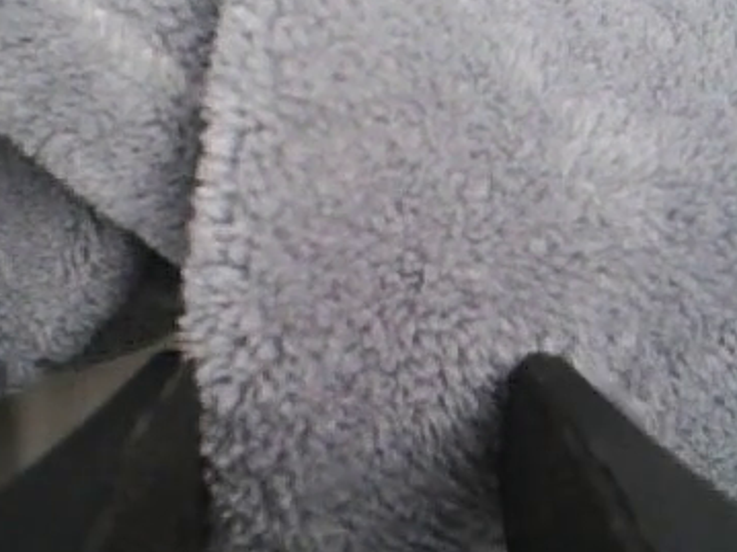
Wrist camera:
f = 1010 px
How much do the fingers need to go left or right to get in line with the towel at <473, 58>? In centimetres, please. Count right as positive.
1.4

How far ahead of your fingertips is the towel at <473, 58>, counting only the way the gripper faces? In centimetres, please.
2.0

